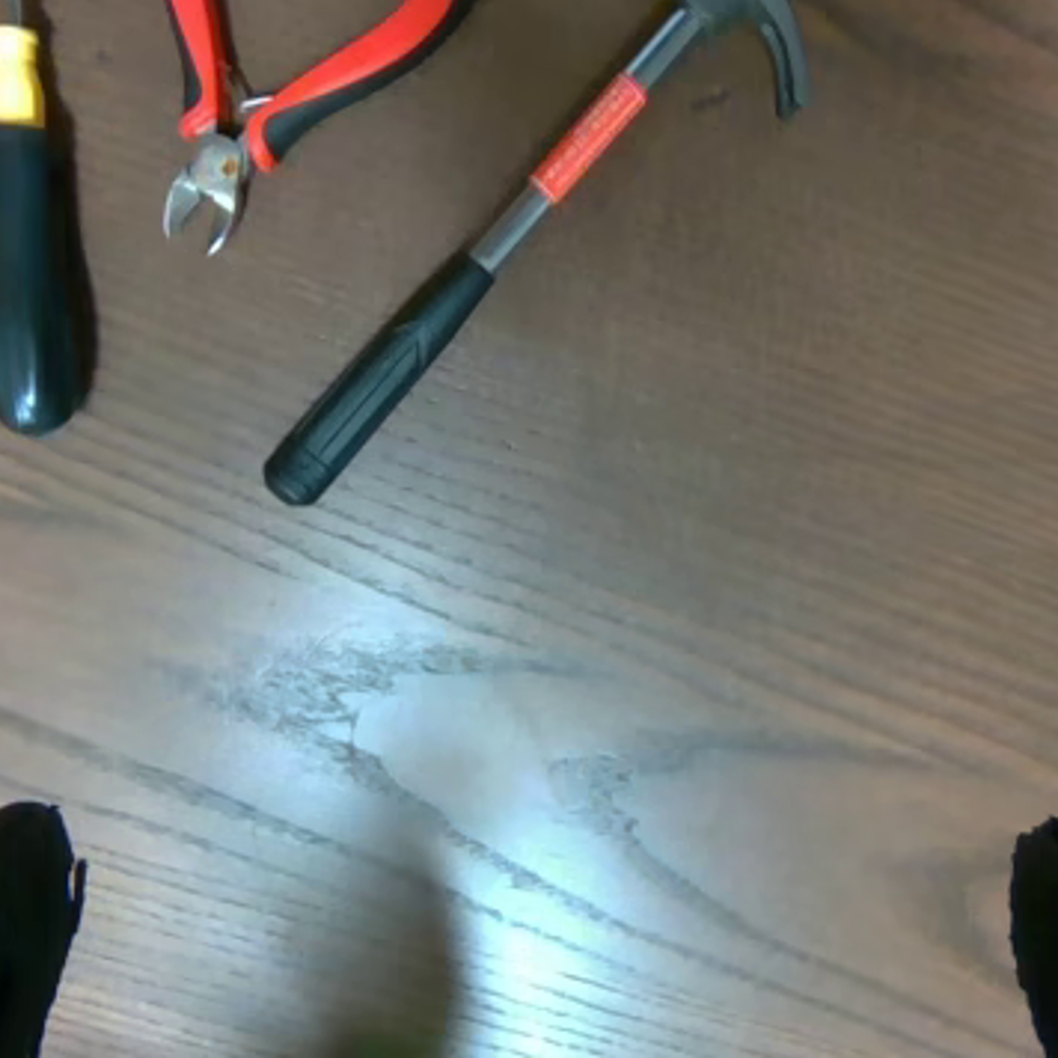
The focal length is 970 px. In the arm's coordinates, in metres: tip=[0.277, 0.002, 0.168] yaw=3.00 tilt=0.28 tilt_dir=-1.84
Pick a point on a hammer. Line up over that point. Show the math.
Hammer: pixel (334, 432)
Where the gripper would land: (520, 532)
Gap right in the picture ≈ -0.049 m
Gap up in the picture ≈ 0.028 m
Picture right, in the arm's axes = (cos(yaw), sin(yaw)) = (cos(3.00), sin(3.00)) = (-0.990, 0.141)
Picture up, in the arm's axes = (-sin(yaw), cos(yaw)) = (-0.141, -0.990)
Move = gap right × picture right + gap up × picture up = -0.049 × (-0.990, 0.141) + 0.028 × (-0.141, -0.990) = (0.045, -0.035) m
Goal = tip + move = (0.277, 0.002) + (0.045, -0.035) = (0.322, -0.033) m
Length of the move = √(0.045² + (-0.035)²) = 0.057 m
Lined up before moving (within 0.02 m)? 0.057 ≥ 0.02, so no
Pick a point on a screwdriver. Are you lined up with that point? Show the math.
Screwdriver: pixel (37, 334)
Where the gripper would land: (520, 532)
Gap right in the picture ≈ -0.123 m
Gap up in the picture ≈ 0.053 m
Picture right, in the arm's axes = (cos(yaw), sin(yaw)) = (cos(3.00), sin(3.00)) = (-0.990, 0.141)
Picture up, in the arm's axes = (-sin(yaw), cos(yaw)) = (-0.141, -0.990)
Move = gap right × picture right + gap up × picture up = -0.123 × (-0.990, 0.141) + 0.053 × (-0.141, -0.990) = (0.114, -0.070) m
Goal = tip + move = (0.277, 0.002) + (0.114, -0.070) = (0.391, -0.068) m
Length of the move = √(0.114² + (-0.070)²) = 0.134 m
Lined up (within 0.02 m)? 0.134 ≥ 0.02, so no
